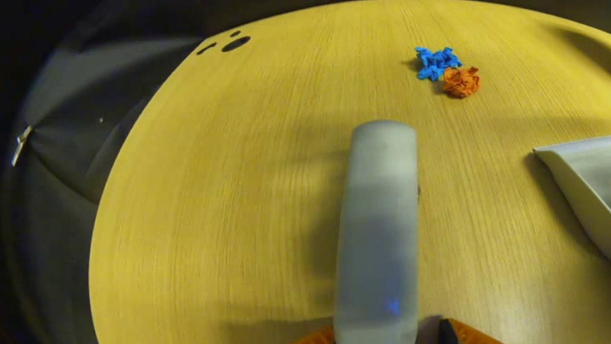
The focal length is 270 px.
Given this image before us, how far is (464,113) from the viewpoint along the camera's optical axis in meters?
0.19

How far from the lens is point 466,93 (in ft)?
0.63

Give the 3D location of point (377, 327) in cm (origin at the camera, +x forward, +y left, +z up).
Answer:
(8.7, -2.5, -7.2)

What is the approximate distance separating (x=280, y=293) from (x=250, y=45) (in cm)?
40.1

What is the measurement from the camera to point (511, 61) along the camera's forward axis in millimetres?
210

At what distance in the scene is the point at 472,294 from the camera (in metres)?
0.12

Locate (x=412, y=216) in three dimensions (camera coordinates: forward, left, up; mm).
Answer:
(113, -49, -23)

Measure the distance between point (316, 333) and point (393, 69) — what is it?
0.870ft

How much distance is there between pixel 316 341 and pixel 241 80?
0.32m

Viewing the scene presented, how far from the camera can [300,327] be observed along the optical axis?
141 millimetres

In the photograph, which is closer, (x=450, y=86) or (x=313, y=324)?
(x=313, y=324)

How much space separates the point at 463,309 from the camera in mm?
113

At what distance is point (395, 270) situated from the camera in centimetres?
9.9

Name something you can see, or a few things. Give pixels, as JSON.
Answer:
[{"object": "pale small broom", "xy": [377, 238]}]

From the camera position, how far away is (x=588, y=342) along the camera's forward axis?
0.06m

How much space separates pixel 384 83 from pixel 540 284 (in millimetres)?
232

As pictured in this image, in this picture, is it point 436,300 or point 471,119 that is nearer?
point 436,300
